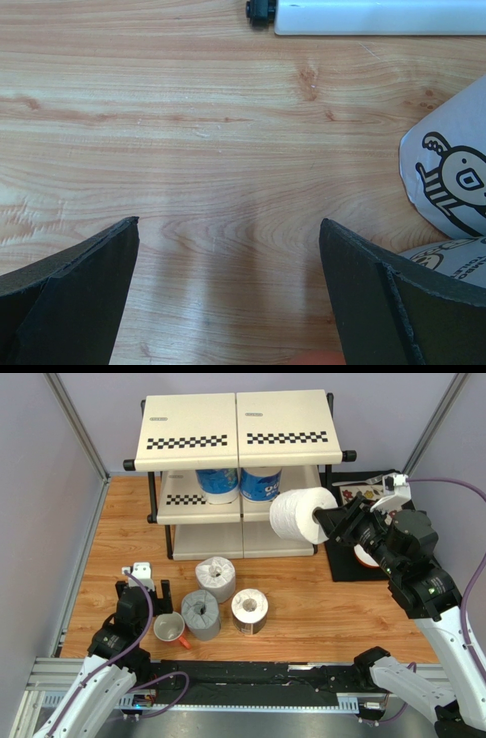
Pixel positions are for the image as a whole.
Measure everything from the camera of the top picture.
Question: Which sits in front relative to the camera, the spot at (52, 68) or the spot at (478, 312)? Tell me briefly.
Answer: the spot at (478, 312)

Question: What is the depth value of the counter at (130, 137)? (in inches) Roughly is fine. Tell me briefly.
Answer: Estimated at 9 in.

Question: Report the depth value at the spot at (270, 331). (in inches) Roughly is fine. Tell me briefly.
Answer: It's roughly 9 in from the lens.

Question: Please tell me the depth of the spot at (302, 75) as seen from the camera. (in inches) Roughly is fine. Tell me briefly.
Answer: Somewhere near 10 in.

